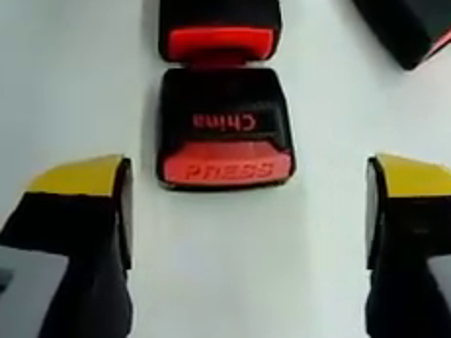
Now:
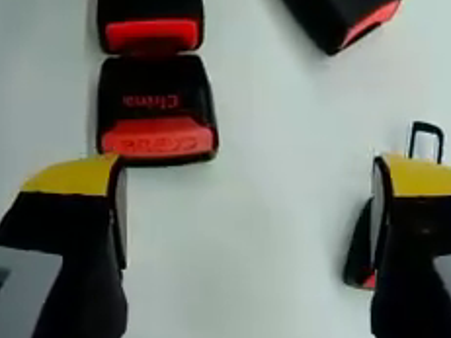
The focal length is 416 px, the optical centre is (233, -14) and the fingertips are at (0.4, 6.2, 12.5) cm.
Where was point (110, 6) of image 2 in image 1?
[172, 10]
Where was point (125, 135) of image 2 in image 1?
[193, 160]
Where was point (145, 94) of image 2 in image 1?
[217, 114]
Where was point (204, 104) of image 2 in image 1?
[281, 125]
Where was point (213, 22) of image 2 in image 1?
[287, 27]
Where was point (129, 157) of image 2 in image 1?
[194, 183]
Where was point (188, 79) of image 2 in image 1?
[264, 97]
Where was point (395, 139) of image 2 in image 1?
out of view
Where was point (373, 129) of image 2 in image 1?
[448, 149]
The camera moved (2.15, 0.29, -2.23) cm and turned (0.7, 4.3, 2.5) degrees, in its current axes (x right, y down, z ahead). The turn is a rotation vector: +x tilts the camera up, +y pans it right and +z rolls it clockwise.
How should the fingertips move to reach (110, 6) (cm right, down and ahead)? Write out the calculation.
In image 1: (172, 10)
Lens distortion: too large to triangulate
Estimated depth: about 18.4 cm
Right of the camera: about -5.7 cm
Down from the camera: about 0.9 cm
Offset = (right, down, depth) - fingertips = (-5.7, 0.9, 18.4) - (0.4, 6.2, 12.5) = (-6.1, -5.3, 5.9) cm
Between the fingers? no
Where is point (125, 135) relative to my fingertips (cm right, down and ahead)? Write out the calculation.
In image 1: (193, 160)
Lens distortion: too large to triangulate
Estimated depth: about 15.5 cm
Right of the camera: about -4.3 cm
Down from the camera: about 6.0 cm
Offset = (right, down, depth) - fingertips = (-4.3, 6.0, 15.5) - (0.4, 6.2, 12.5) = (-4.7, -0.2, 3.0) cm
Between the fingers? no
